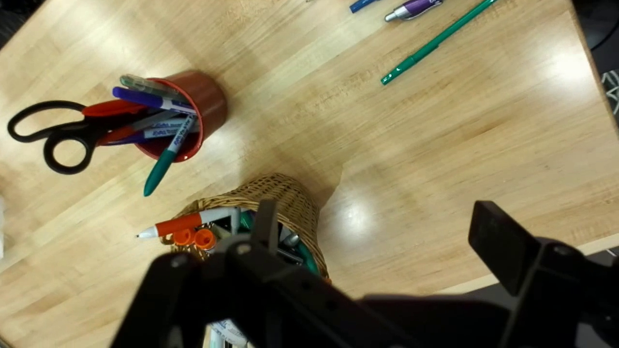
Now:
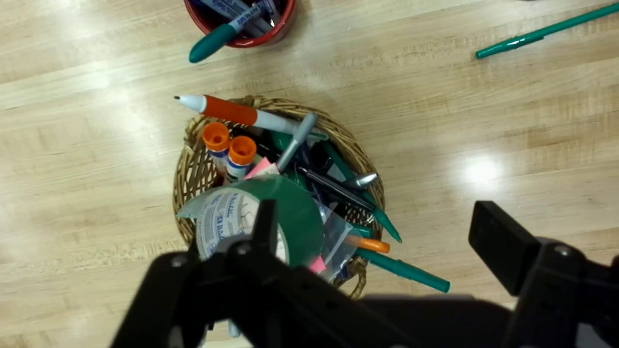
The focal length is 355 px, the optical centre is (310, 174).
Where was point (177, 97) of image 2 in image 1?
[137, 235]
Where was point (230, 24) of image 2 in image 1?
[169, 149]
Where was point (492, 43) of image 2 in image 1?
[392, 67]
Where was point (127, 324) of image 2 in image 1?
on the gripper
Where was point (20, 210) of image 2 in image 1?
[114, 284]
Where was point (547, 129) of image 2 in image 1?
[476, 119]
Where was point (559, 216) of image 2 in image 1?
[521, 188]
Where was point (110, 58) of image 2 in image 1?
[120, 173]
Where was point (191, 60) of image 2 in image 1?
[145, 195]
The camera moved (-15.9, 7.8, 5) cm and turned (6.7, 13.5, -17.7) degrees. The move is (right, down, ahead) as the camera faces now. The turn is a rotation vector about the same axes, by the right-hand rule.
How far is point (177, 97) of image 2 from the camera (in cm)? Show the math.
Same point in image 1: (137, 235)
Lens distortion: small
Corrected for the turn = (137, 235) rotated by (-6.7, -13.5, 17.7) degrees = (-7, 211)
Parallax in x = -7 - 177 = -184 px
Pixels from centre = -7 - 310 = -317 px
Depth = (focal length * move right - pixels from centre * move ahead) / parallax = (355 * (-15.9) - (-317) * 5) / (-184) = (-5644.5 - (-1585)) / (-184) = -4059.5 / (-184) = 22.1 cm
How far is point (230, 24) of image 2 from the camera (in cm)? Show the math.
Same point in image 1: (169, 149)
Lens distortion: small
Corrected for the turn = (169, 149) rotated by (-6.7, -13.5, 17.7) degrees = (74, 129)
Parallax in x = 74 - 230 = -156 px
Pixels from centre = 74 - 310 = -236 px
Depth = (focal length * move right - pixels from centre * move ahead) / parallax = (355 * (-15.9) - (-236) * 5) / (-156) = (-5644.5 - (-1180)) / (-156) = -4464.5 / (-156) = 28.6 cm
